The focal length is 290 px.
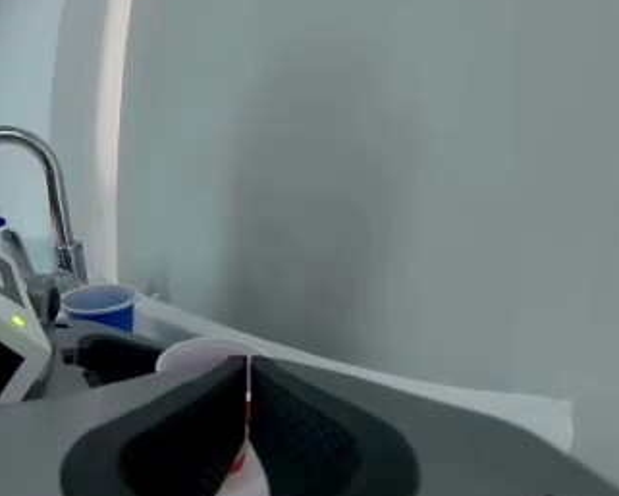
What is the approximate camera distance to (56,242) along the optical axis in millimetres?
286

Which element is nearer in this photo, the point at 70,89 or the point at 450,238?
the point at 450,238

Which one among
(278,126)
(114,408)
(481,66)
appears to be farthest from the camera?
(278,126)

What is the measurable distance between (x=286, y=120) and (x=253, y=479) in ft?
1.358

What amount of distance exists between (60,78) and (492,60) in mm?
750

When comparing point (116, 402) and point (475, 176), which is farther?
point (475, 176)

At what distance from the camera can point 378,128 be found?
0.356 metres

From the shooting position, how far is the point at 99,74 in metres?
0.477

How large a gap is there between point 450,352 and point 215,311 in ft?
1.242

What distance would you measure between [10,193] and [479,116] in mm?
1129

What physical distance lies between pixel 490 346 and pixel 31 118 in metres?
0.983

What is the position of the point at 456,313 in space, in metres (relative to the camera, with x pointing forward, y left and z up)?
(0.360, -0.184, -0.083)

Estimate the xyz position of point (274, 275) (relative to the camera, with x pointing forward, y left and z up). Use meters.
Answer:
(0.448, 0.053, -0.042)

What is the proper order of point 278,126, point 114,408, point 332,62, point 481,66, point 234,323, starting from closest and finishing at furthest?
point 114,408, point 481,66, point 332,62, point 278,126, point 234,323

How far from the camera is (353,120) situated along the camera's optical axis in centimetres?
36.5

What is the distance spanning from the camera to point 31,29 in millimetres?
434

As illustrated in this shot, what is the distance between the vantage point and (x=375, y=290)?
15.51 inches

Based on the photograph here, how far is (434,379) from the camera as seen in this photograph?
14.98 inches

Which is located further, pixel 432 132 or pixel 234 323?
pixel 234 323

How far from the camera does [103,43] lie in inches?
18.26

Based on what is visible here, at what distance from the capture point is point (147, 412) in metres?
0.064

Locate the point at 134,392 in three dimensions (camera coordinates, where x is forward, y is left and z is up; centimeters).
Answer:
(6.8, 4.7, -4.2)

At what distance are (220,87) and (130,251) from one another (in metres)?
0.421
